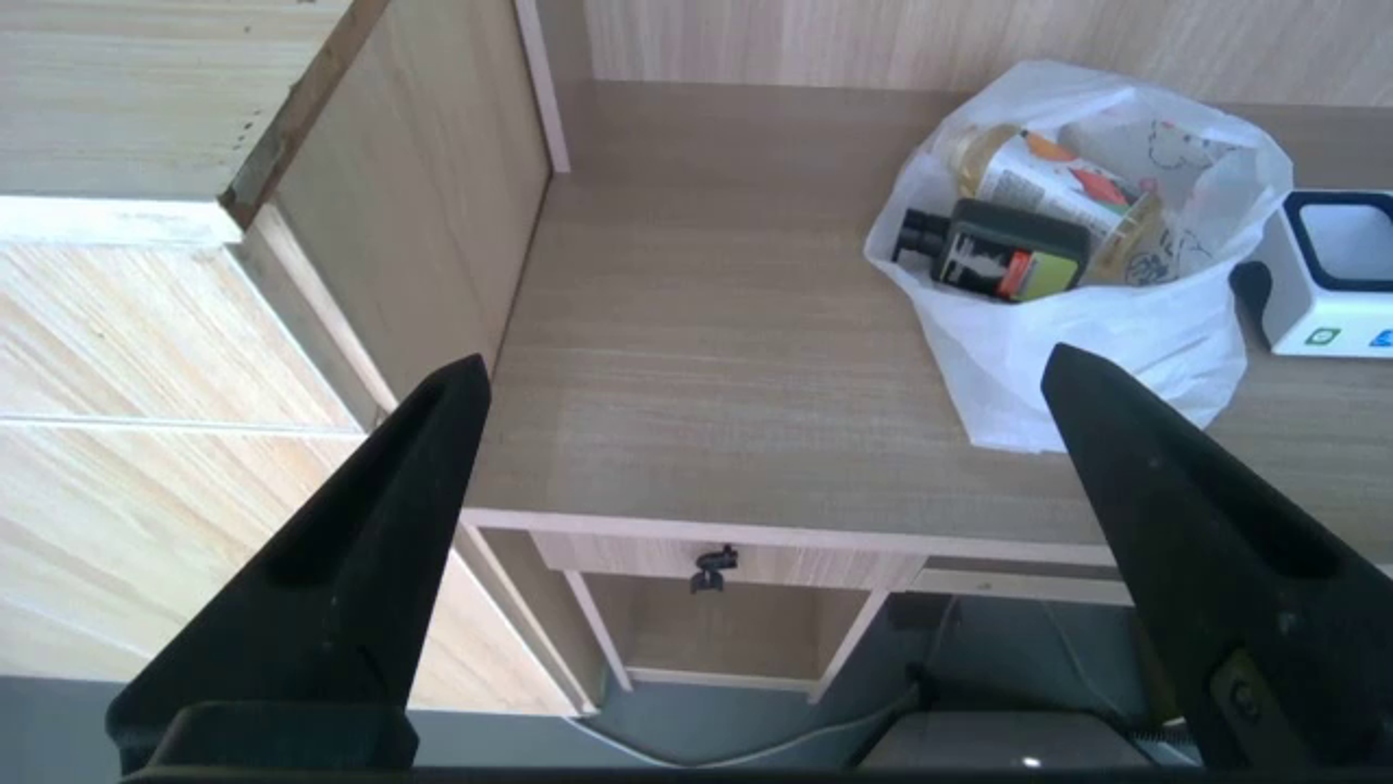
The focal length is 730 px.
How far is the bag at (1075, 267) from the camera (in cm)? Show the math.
True size ≈ 23.3 cm
Endpoints: (881, 217), (1233, 308)
Size in the image = √((1233 - 881)² + (308 - 217)²) = 364 px
Depth = focal length · true size / size in the image = 730 · 23.3 / 364 = 46.7 cm
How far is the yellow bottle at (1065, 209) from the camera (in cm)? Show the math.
True size ≈ 15.6 cm
Endpoints: (944, 146), (1133, 245)
Size in the image = √((1133 - 944)² + (245 - 146)²) = 213 px
Depth = focal length · true size / size in the image = 730 · 15.6 / 213 = 53.5 cm
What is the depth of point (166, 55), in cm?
28.2
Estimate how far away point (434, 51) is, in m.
0.382
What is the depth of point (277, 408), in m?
0.338
